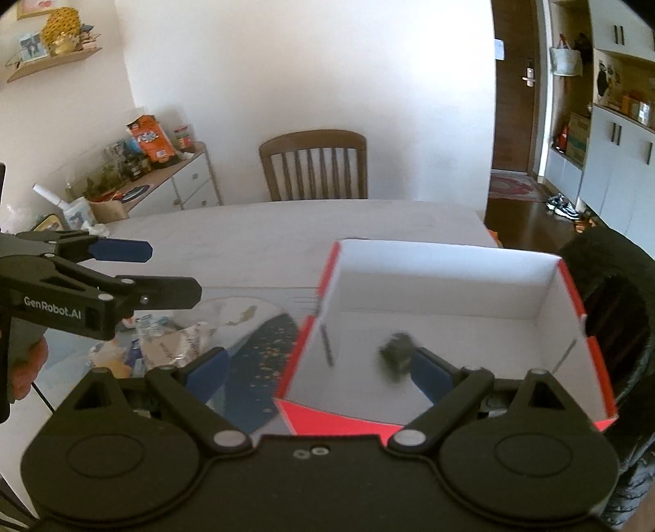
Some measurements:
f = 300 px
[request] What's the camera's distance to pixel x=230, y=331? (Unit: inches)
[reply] 16.3 inches
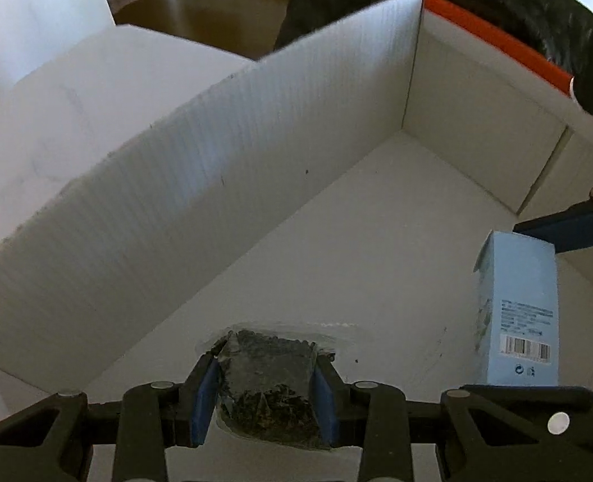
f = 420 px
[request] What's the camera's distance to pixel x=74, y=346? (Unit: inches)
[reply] 6.5 inches
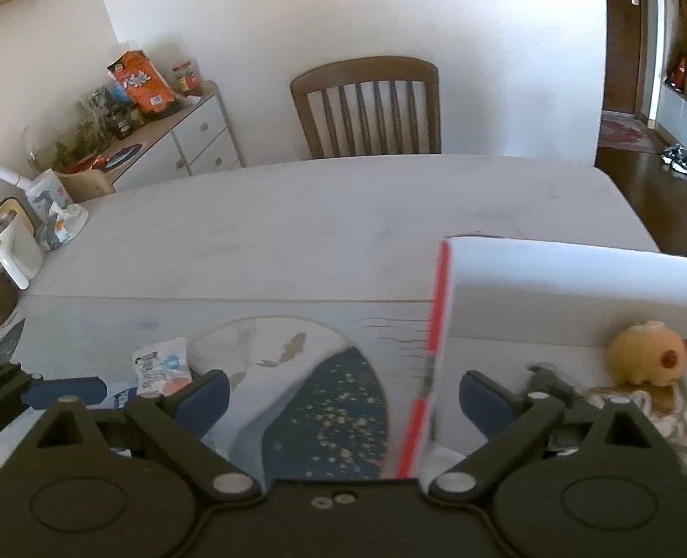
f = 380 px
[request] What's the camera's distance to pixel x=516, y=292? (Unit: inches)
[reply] 10.3 inches
